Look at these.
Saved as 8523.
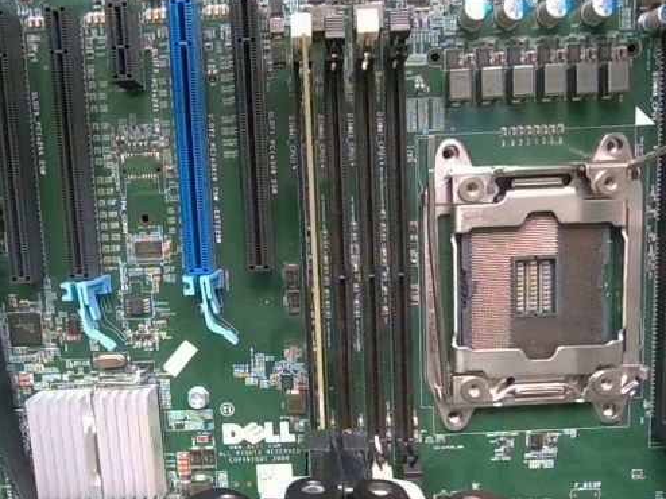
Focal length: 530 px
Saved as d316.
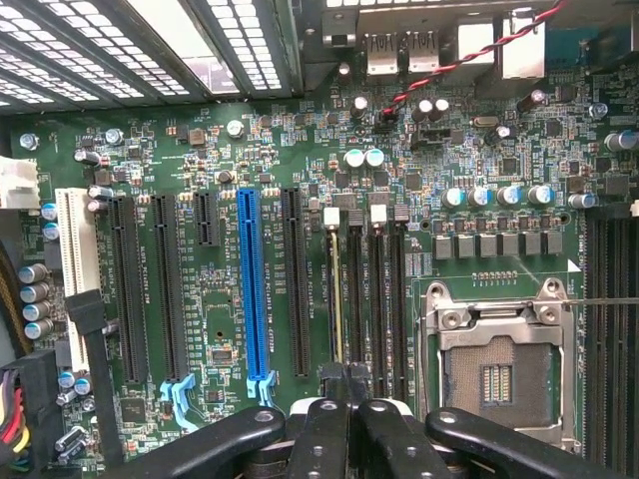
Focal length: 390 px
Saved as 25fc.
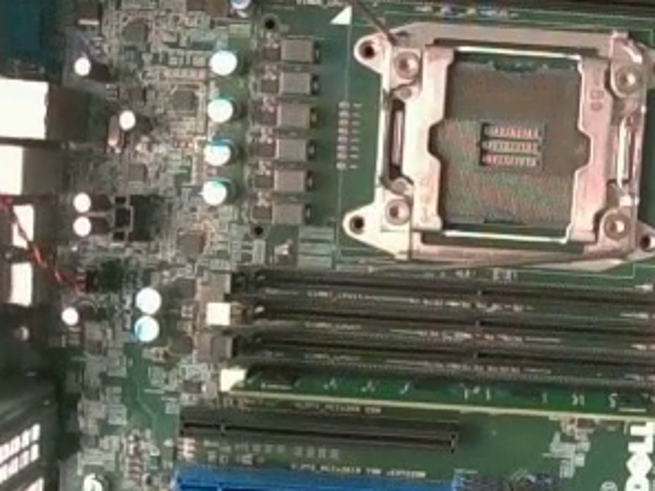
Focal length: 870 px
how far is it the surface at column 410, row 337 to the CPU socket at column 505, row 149 6.8 cm
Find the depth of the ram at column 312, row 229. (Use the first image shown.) 18.2 cm
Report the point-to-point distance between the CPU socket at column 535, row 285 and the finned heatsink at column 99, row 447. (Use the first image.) 16.4 cm
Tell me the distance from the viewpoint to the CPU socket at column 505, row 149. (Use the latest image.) 27.4 cm
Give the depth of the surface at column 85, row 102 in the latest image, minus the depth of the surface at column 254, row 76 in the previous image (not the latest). 13.7 cm
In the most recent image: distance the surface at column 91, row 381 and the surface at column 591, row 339 16.6 cm
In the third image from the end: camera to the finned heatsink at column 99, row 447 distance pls 17.9 cm
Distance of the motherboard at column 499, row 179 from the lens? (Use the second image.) 18.7 cm
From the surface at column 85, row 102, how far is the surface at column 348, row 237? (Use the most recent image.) 9.5 cm
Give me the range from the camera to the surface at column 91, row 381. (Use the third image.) 30.4 cm
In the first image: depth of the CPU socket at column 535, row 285 19.1 cm
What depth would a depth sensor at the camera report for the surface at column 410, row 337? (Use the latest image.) 28.5 cm
